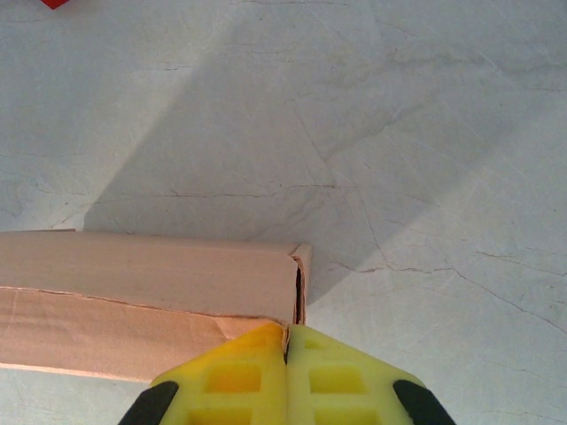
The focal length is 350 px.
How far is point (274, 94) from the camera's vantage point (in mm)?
212

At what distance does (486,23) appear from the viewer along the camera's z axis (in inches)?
7.81

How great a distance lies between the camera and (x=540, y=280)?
19.3 centimetres

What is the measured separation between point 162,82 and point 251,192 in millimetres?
91

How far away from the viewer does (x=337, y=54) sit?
20.8cm

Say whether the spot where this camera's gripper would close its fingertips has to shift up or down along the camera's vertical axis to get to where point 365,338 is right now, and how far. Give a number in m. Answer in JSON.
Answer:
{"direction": "down", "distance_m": 0.038}

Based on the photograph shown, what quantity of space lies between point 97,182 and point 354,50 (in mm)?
181

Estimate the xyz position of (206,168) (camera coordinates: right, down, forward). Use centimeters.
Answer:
(-4.5, -2.8, 21.6)

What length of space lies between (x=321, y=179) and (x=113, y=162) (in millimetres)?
133

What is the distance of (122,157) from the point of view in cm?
22.3

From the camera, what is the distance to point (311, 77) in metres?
0.209

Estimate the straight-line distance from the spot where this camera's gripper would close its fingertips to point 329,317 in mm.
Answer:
120

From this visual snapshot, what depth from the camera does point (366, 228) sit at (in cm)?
20.5

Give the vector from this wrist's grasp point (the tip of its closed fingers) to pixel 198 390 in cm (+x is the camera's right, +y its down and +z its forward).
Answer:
(-1.6, -0.4, -3.1)

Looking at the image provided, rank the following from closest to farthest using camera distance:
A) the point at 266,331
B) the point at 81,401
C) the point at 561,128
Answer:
1. the point at 266,331
2. the point at 561,128
3. the point at 81,401

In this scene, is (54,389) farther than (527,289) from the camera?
Yes

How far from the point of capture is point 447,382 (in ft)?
0.651

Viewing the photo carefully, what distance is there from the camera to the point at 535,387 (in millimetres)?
193

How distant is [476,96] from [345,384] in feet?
0.628

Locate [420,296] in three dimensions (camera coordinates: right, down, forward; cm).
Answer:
(8.2, 4.8, 20.1)

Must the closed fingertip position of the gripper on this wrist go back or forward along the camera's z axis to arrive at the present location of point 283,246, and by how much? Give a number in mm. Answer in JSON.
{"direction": "forward", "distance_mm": 112}

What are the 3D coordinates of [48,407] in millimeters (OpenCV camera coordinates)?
(-152, 127, 226)

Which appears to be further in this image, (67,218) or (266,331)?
(67,218)

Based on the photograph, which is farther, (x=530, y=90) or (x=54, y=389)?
(x=54, y=389)

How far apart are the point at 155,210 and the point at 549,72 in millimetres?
244

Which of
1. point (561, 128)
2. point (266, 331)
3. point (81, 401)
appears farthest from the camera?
point (81, 401)

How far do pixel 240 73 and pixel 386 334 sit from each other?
0.589 ft
